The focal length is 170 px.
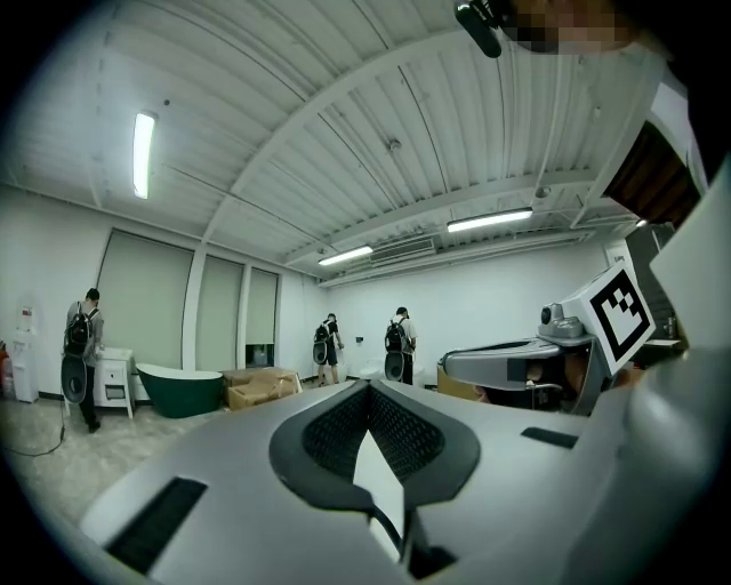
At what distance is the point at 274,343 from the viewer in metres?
3.520

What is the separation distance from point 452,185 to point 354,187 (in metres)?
1.248

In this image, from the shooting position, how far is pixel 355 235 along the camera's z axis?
2.665 m

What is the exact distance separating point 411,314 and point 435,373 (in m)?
1.299

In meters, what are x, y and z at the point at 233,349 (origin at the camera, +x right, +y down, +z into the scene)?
(-2.515, 1.092, 2.730)

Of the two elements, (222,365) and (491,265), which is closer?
(222,365)

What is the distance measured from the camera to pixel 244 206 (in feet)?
6.537

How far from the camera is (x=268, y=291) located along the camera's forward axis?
360.2 centimetres

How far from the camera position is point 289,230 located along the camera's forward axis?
2.738m

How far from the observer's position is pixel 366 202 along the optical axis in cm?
221.2

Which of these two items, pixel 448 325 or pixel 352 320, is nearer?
pixel 448 325

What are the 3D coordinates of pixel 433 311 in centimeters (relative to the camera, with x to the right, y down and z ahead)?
(139.6, 39.8, 337.9)

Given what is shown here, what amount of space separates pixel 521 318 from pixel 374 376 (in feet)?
9.945

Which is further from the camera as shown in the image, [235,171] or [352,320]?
[352,320]

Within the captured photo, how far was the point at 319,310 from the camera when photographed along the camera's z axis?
4635 millimetres

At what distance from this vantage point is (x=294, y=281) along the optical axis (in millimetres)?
4102

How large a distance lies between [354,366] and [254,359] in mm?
2298

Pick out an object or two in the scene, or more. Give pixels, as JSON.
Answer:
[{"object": "dark green tub", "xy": [177, 386]}]
